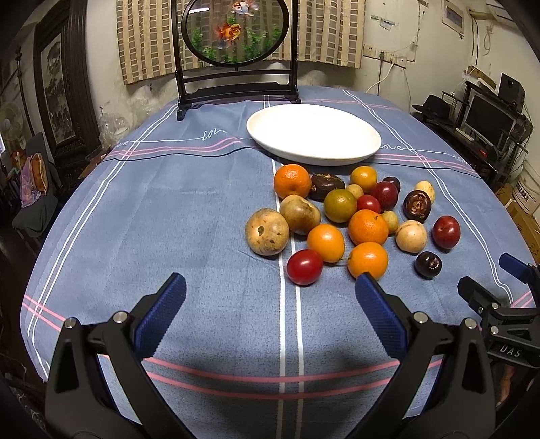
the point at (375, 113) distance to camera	50 cm
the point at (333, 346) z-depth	13 cm
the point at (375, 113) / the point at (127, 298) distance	68 cm
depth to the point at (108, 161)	33 cm
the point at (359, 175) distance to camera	26 cm
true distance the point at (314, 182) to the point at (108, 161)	40 cm
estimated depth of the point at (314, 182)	26 cm
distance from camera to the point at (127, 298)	16 cm
